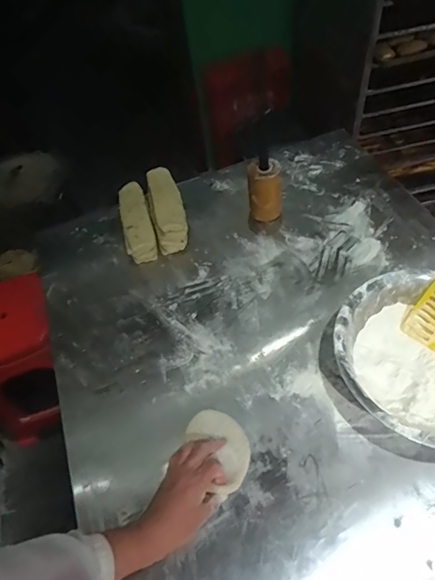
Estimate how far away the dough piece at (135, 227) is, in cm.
90.9
